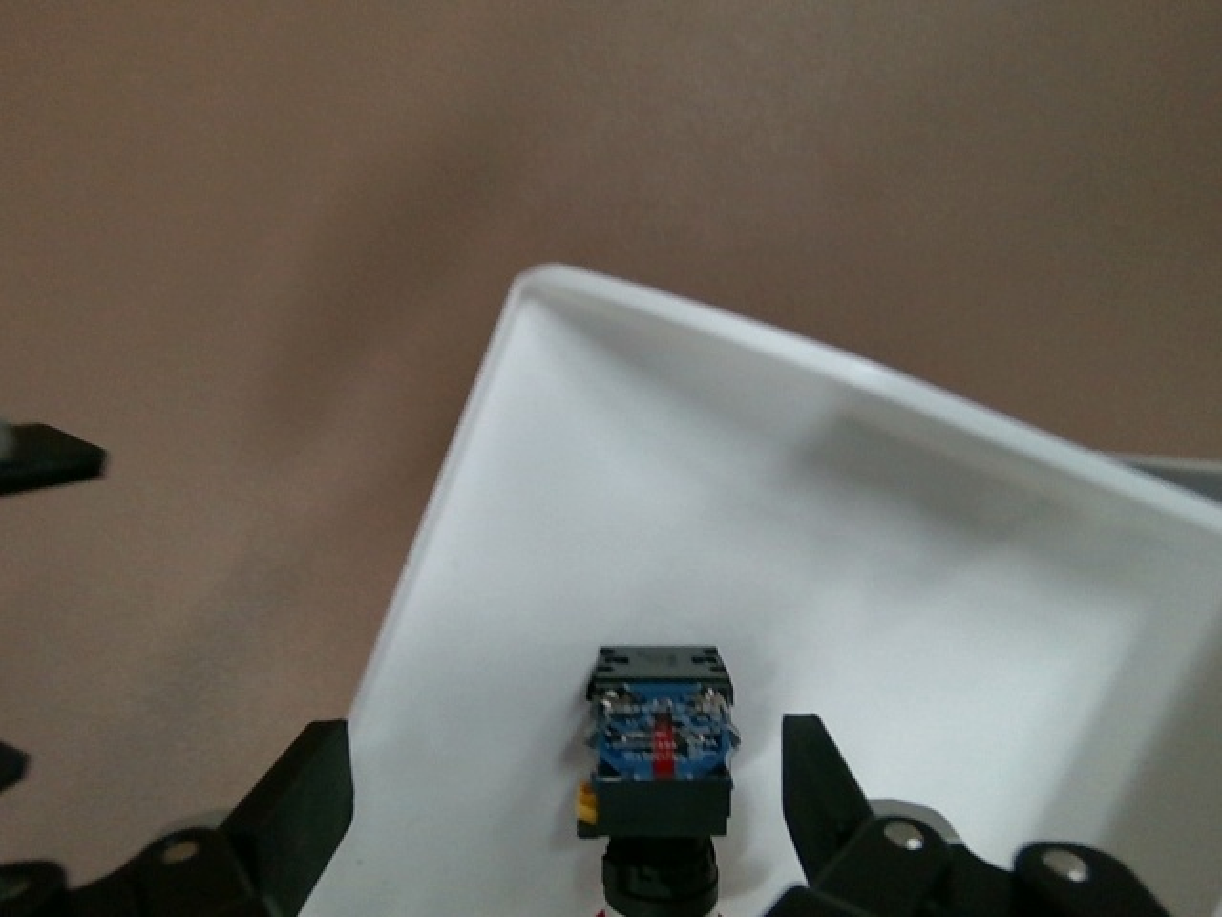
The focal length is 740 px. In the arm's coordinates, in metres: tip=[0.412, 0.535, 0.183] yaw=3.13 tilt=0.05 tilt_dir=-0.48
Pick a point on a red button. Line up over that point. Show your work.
Red button: pixel (659, 753)
Where the gripper would land: (581, 661)
Offset right in the picture: about 0.021 m
Offset up in the picture: about -0.014 m
Picture right, in the arm's axes = (cos(yaw), sin(yaw)) = (cos(3.13), sin(3.13)) = (-1.000, 0.012)
Picture up, in the arm's axes = (-sin(yaw), cos(yaw)) = (-0.012, -1.000)
Move = offset right * picture right + offset up * picture up = 0.021 * (-1.000, 0.012) + (-0.014) * (-0.012, -1.000) = (-0.021, 0.014) m
Goal = tip + move = (0.412, 0.535) + (-0.021, 0.014) = (0.391, 0.549) m
Distance to move = sqrt((-0.021)^2 + 0.014^2) = 0.025 m
Lined up before moving (within 0.02 m)? 0.025 >= 0.02, so no
